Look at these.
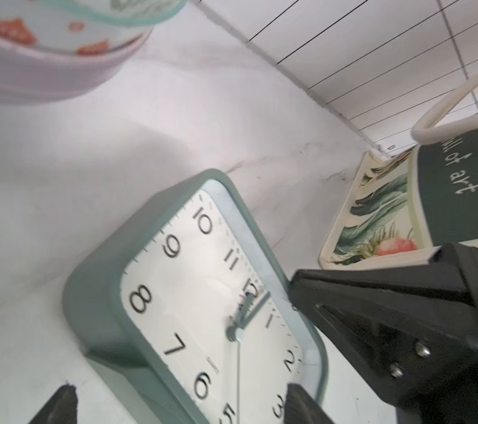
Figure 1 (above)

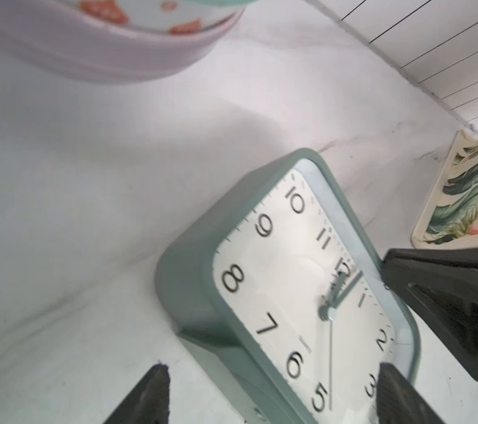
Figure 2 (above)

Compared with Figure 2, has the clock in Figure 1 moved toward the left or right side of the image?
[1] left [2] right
[1]
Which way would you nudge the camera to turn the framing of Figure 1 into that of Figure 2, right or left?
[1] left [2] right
[1]
